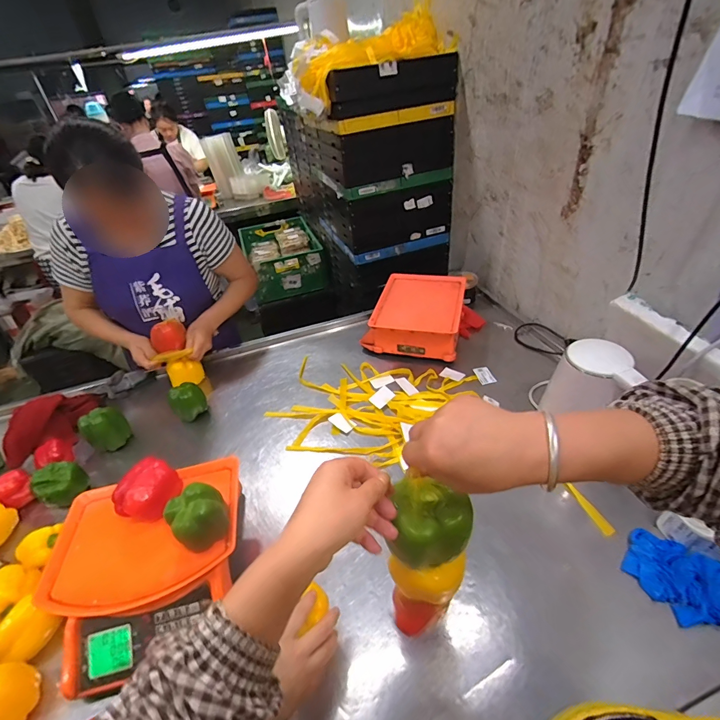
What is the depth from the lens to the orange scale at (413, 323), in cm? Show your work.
Edges: (369, 319), (459, 329)
Physical size parallel to the image plane ≈ 27.0 cm
Apparent size = √((459 - 369)² + (329 - 319)²) = 91 px
Focal length ≈ 370 px
Distance from the camera = focal length × physical size / apparent size = 370 × 27.0 / 91 = 109.8 cm
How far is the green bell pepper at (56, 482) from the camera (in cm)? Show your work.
Edges: (30, 485), (90, 485)
Physical size parallel to the image plane ≈ 12.9 cm
Apparent size = 90 - 30 = 60 px
Distance from the camera = focal length × physical size / apparent size = 370 × 12.9 / 60 = 79.5 cm
